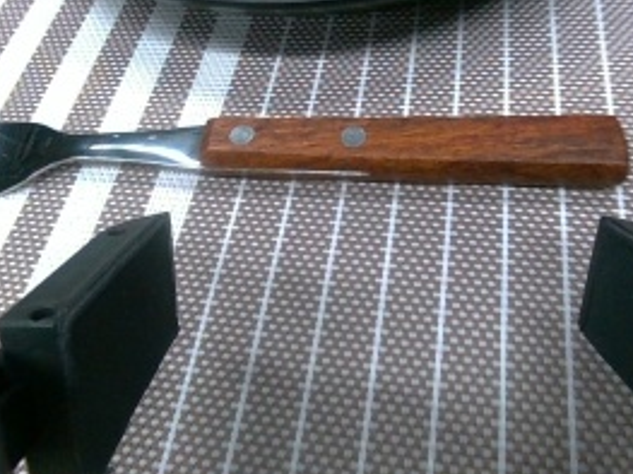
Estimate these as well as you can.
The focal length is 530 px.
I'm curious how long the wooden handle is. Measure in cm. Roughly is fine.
10
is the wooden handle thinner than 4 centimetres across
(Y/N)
Y.
